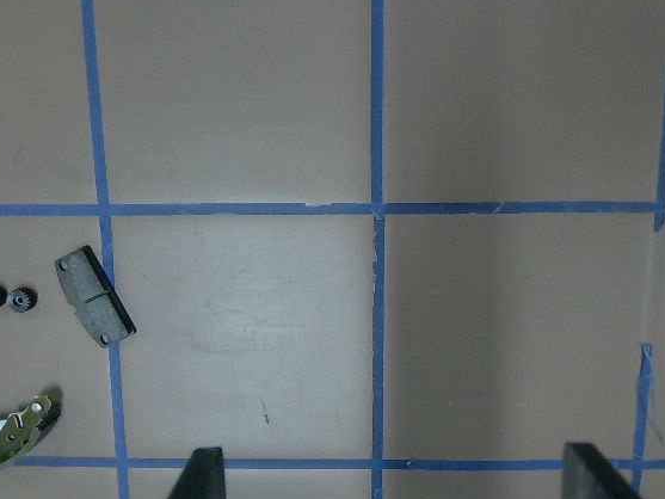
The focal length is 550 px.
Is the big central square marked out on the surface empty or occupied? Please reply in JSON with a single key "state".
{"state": "empty"}

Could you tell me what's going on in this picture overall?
A camera looks down on a pale, slightly scuffed surface divided into a grid by blue tape. A few small parts lie near the left edge, including a dark flat piece, small black gear-like pieces and a curved metallic item. Two dark, blurry gripper tips poke in at the bottom.

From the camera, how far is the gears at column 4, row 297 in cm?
50.6 centimeters

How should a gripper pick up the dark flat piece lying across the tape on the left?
Grip it gently across its narrow sides.

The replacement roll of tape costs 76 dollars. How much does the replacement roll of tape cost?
76 dollars

